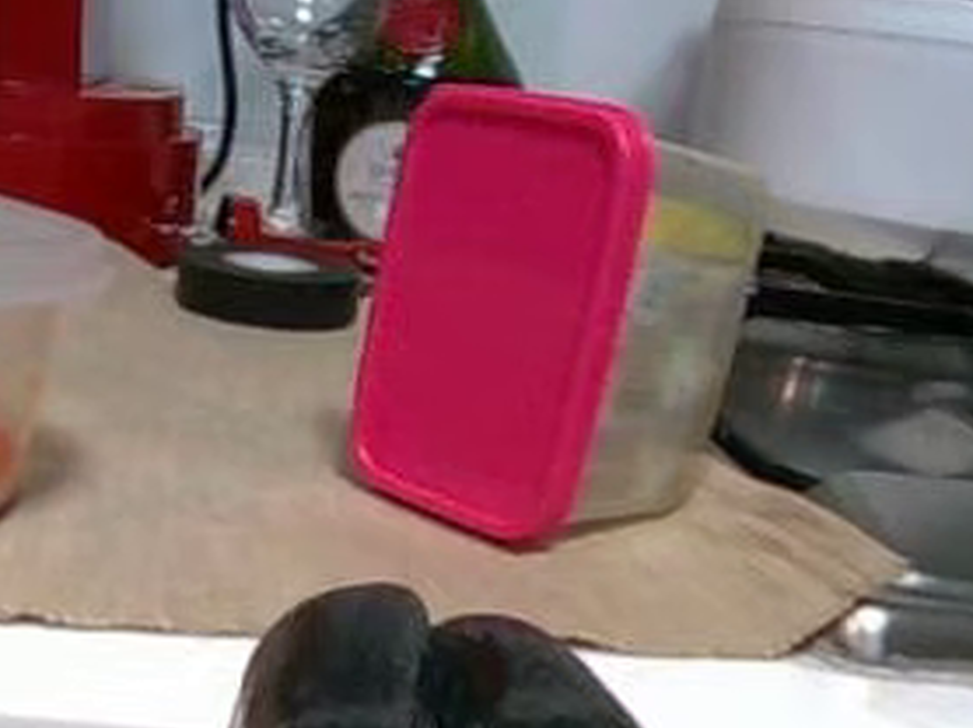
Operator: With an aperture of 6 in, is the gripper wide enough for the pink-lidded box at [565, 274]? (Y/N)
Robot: Y
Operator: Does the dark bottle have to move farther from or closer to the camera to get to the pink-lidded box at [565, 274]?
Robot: closer
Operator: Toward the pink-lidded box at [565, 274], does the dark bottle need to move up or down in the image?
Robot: down
